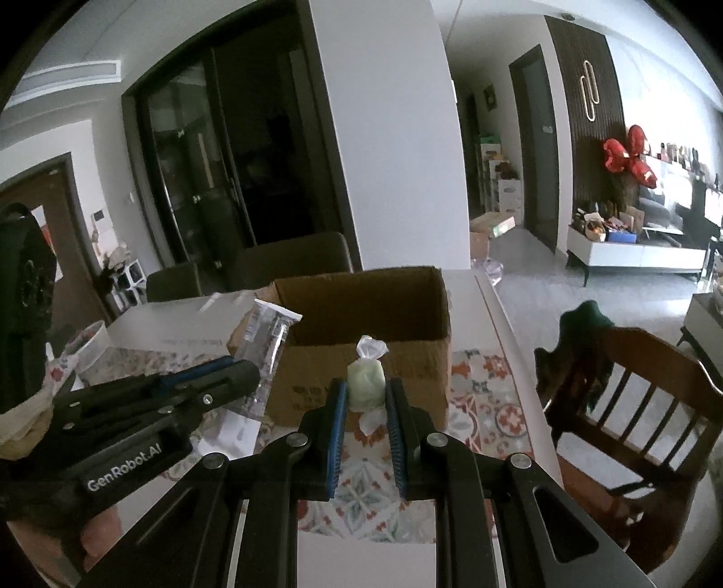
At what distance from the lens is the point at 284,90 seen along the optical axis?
1.201 meters

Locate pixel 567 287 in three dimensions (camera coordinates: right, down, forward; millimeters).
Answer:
(1576, -189, 1762)

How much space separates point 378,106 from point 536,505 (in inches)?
56.17

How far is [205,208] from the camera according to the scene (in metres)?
1.582

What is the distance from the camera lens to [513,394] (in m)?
0.328

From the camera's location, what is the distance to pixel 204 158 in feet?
4.524

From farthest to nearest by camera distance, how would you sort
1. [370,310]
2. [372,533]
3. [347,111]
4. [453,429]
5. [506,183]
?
[506,183] > [347,111] > [370,310] > [453,429] > [372,533]

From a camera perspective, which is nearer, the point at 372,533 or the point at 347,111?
the point at 372,533

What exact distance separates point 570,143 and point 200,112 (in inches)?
106.63

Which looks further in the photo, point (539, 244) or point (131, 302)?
point (539, 244)

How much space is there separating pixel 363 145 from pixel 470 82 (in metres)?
3.556

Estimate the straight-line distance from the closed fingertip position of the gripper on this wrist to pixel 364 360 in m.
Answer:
0.013

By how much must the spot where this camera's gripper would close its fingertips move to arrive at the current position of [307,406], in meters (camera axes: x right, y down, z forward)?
(-0.070, 0.075, 0.179)

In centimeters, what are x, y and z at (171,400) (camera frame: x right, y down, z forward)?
(-7.0, 3.2, 7.9)

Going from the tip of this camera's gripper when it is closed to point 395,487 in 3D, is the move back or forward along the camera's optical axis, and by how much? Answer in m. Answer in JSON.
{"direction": "forward", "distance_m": 0.128}

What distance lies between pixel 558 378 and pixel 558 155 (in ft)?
8.041

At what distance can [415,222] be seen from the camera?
1.357 m

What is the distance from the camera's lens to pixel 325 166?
1.366 metres

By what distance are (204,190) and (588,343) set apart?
204.0 centimetres

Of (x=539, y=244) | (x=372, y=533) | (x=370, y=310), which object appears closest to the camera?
(x=372, y=533)

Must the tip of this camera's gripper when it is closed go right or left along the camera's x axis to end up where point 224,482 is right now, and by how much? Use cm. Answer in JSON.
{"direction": "left", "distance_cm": 3.9}

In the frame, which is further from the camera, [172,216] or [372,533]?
[172,216]

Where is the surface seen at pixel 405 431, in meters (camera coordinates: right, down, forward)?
(0.012, 0.037, 0.081)

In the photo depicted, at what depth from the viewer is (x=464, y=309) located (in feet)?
1.694

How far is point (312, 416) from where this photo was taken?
0.091 metres

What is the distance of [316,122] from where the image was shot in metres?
1.225

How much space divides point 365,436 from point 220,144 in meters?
1.779
